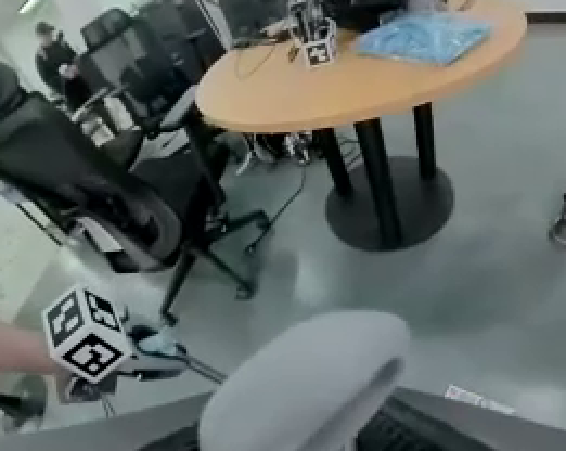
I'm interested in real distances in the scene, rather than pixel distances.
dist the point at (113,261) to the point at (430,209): 50.7 inches
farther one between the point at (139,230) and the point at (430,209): the point at (430,209)
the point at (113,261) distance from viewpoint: 45.6 inches
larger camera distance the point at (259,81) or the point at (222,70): the point at (222,70)
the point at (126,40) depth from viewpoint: 77.7 inches
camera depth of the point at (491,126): 58.4 inches
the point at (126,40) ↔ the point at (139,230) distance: 65.0 inches
